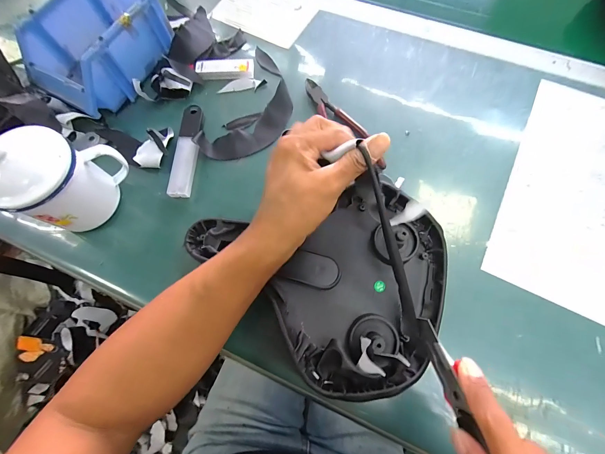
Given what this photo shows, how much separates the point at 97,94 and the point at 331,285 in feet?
1.223

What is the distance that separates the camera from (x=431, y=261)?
10.12 inches

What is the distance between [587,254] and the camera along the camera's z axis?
307 millimetres

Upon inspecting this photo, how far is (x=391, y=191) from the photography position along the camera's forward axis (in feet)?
0.823

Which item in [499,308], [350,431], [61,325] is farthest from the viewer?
[61,325]

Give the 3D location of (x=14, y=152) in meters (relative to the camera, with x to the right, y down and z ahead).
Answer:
(-0.249, -0.064, 0.236)

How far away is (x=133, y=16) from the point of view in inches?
13.40

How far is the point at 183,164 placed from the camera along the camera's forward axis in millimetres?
336

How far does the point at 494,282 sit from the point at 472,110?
0.754ft

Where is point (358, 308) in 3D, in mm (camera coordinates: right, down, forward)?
(50, 73, 246)

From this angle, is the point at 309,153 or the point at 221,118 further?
the point at 221,118

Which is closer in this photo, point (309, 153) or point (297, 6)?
point (309, 153)

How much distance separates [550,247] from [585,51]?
0.440 m

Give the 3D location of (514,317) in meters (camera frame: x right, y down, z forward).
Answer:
(0.217, 0.093, 0.282)

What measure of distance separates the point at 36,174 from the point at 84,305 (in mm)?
488

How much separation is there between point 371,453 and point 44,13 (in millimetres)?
716

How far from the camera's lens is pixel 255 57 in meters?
0.406

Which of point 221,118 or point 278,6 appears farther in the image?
point 278,6

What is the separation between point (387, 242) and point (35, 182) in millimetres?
315

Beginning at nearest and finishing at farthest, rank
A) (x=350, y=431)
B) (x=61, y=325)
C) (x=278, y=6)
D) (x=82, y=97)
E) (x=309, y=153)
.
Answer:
(x=309, y=153), (x=82, y=97), (x=350, y=431), (x=278, y=6), (x=61, y=325)

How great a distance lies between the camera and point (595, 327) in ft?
0.911

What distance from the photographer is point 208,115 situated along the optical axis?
0.379 m

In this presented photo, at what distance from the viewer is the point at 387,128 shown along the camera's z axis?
0.358m
